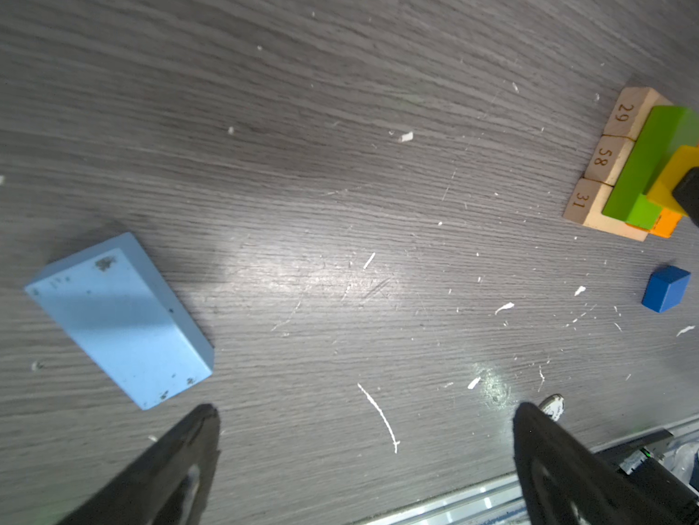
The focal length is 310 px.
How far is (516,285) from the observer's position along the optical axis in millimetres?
203

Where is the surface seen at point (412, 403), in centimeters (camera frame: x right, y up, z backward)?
(4.4, -8.9, -21.3)

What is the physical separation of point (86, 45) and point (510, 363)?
28.0 cm

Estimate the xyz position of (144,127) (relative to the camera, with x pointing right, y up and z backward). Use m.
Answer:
(-0.068, 0.042, -0.103)

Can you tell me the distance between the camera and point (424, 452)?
0.793 feet

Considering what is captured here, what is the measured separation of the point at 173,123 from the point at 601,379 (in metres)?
0.403

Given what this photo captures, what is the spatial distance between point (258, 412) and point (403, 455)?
0.406ft

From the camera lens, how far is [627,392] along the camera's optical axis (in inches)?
13.56

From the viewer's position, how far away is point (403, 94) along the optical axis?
127mm

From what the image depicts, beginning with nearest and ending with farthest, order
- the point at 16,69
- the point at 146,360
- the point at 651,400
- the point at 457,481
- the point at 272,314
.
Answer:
the point at 16,69 < the point at 146,360 < the point at 272,314 < the point at 457,481 < the point at 651,400

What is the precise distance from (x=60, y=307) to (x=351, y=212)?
0.352 feet

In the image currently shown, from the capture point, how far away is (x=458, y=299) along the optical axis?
7.41 inches

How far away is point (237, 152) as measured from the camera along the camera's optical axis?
0.115 m

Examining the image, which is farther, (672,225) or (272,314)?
(672,225)

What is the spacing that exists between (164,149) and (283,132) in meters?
0.041

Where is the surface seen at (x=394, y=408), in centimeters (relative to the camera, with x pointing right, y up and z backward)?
(3.0, -8.9, -20.8)

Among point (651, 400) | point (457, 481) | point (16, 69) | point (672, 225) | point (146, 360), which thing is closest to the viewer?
point (16, 69)

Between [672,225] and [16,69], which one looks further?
[672,225]

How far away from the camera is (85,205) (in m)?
0.107

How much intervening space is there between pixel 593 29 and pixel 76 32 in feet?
0.702

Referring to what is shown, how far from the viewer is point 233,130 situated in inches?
4.39

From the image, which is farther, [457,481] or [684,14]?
[457,481]

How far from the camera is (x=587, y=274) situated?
22.8 centimetres
